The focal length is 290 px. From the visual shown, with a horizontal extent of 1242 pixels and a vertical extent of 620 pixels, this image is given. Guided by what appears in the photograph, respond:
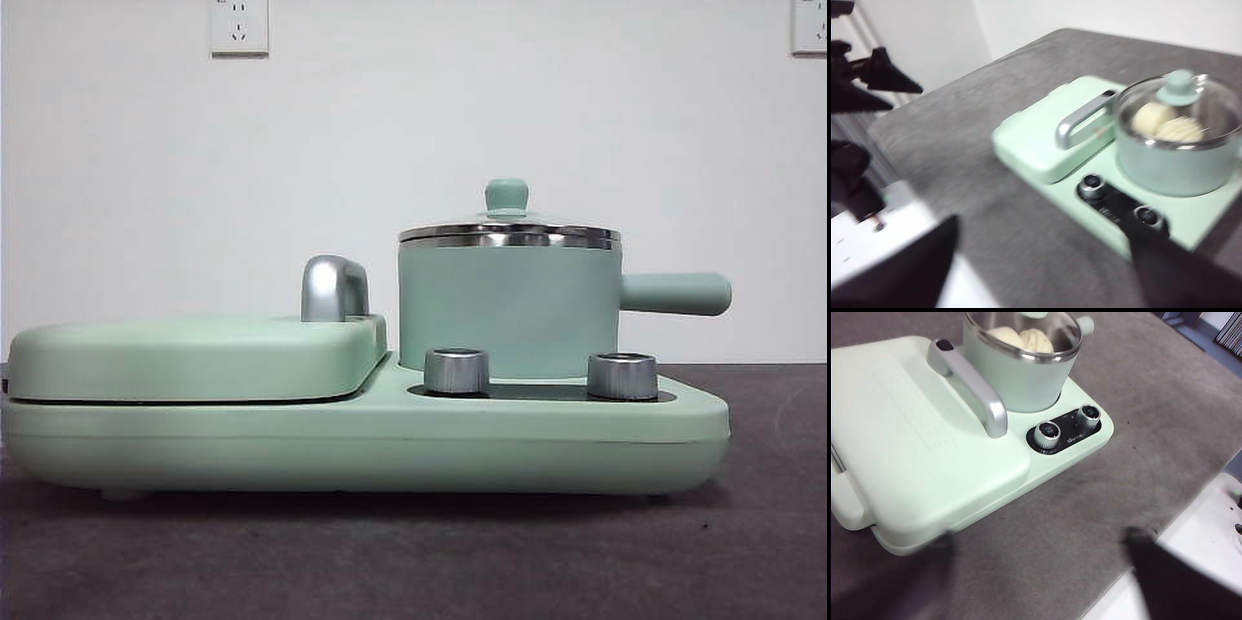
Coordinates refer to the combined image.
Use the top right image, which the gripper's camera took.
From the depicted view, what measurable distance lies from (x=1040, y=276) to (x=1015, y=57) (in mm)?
756

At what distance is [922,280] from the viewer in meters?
0.087

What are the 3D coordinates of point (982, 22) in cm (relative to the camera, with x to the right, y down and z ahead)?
(-31.1, -68.4, 152.3)

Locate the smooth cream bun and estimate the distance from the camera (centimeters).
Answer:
(1151, 118), 39.1 centimeters

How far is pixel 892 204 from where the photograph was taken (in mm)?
546

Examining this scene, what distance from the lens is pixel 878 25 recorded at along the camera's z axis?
50.12 inches

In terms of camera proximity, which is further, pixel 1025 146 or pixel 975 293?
pixel 1025 146

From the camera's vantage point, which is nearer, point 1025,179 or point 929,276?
point 929,276

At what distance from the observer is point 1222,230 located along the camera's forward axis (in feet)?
1.256

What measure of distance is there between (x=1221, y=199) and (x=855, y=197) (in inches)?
21.76

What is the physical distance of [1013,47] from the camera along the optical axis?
1.429 meters

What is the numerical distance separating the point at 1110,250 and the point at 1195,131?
18.9 cm

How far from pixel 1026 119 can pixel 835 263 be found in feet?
1.288

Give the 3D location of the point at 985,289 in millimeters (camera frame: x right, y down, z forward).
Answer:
(-76, 182, 388)

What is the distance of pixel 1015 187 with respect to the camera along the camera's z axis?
51.5 centimetres

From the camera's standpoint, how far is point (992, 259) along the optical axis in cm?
41.8

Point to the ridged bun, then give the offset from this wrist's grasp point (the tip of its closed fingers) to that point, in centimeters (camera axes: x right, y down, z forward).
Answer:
[1181,129], offset (17.4, -5.9, 24.0)

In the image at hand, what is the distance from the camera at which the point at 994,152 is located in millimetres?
604

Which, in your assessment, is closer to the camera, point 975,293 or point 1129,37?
point 975,293
